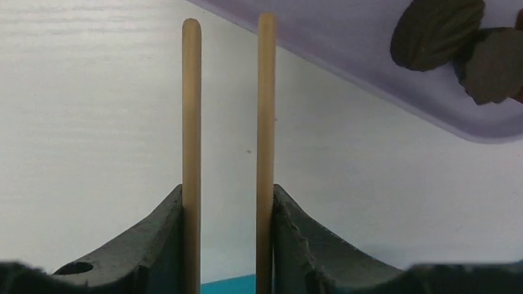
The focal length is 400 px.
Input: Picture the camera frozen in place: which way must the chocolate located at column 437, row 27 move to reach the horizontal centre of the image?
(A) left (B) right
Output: (A) left
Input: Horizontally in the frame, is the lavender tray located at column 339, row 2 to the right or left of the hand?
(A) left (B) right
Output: (B) right
